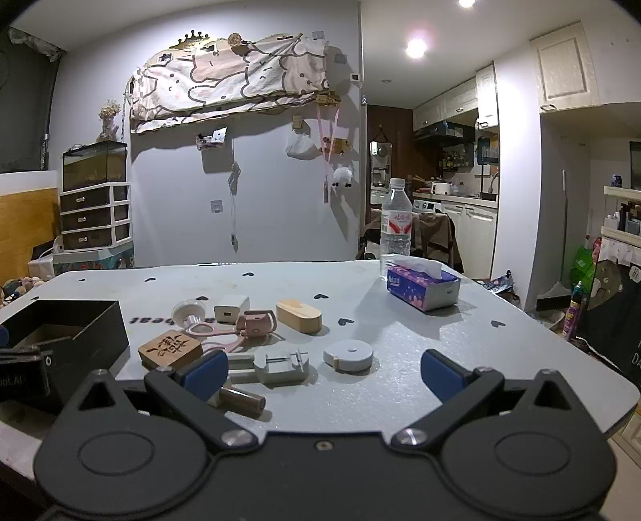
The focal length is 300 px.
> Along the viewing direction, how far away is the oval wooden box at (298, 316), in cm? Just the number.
42.2
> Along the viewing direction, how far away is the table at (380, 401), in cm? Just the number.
27.9
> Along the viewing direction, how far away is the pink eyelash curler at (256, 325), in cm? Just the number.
39.4
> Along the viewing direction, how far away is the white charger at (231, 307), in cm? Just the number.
44.6
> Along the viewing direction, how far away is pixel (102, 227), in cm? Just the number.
102.5
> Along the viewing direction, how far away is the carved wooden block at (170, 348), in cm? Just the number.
32.9
